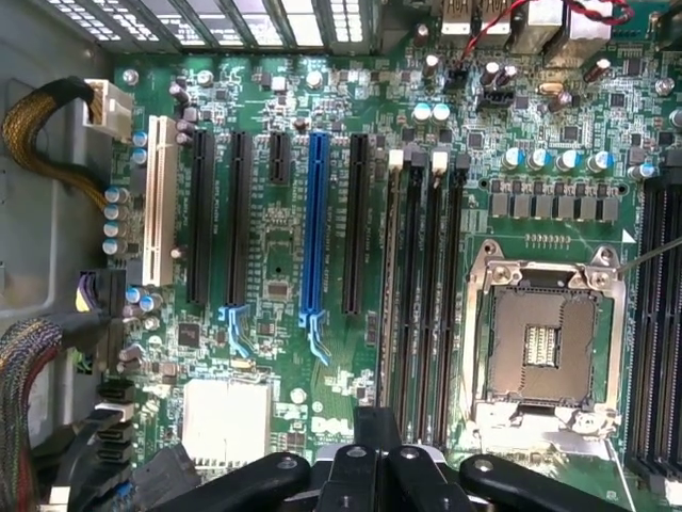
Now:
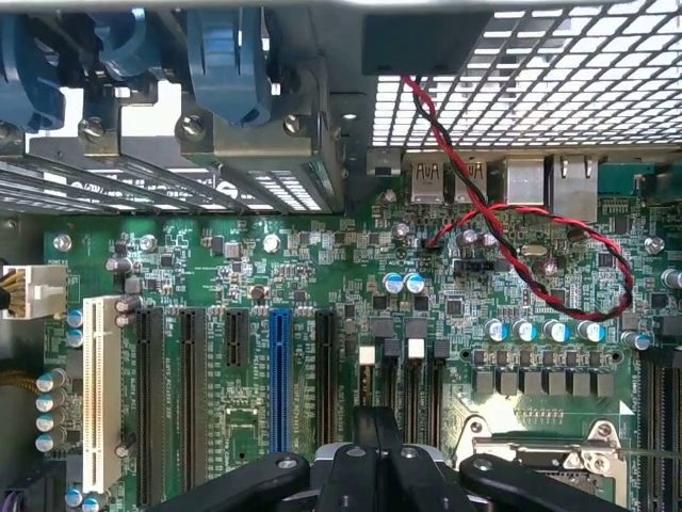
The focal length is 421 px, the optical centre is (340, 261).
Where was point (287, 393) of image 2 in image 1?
[322, 207]
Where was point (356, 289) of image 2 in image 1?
[387, 122]
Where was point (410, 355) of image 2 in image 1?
[434, 169]
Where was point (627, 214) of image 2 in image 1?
[640, 58]
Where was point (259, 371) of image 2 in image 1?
[297, 194]
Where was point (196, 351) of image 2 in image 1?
[244, 168]
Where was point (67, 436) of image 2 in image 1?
[128, 248]
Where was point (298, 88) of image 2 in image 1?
out of view
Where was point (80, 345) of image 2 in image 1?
[144, 161]
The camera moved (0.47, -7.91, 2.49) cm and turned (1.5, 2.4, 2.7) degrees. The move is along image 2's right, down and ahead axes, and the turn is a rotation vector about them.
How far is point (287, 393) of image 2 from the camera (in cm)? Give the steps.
In image 1: (322, 207)
Lens distortion: small
Corrected for the turn = (322, 207) rotated by (-1.5, -2.4, -2.7) degrees = (302, 219)
Shift in y = 219 - 393 = -174 px
Pixels from centre = 219 - 261 = -42 px
Depth = (focal length * move down - pixels from centre * move ahead) / shift = (421 * (-7.91) - (-42) * 2.49) / (-174) = (-3330.11 - (-104.58)) / (-174) = -3225.53 / (-174) = 18.5 cm
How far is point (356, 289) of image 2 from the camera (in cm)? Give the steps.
In image 1: (387, 122)
Lens distortion: small
Corrected for the turn = (387, 122) rotated by (-1.5, -2.4, -2.7) degrees = (363, 133)
Shift in y = 133 - 289 = -156 px
Pixels from centre = 133 - 261 = -128 px
Depth = (focal length * move down - pixels from centre * move ahead) / shift = (421 * (-7.91) - (-128) * 2.49) / (-156) = (-3330.11 - (-318.72)) / (-156) = -3011.39 / (-156) = 19.3 cm
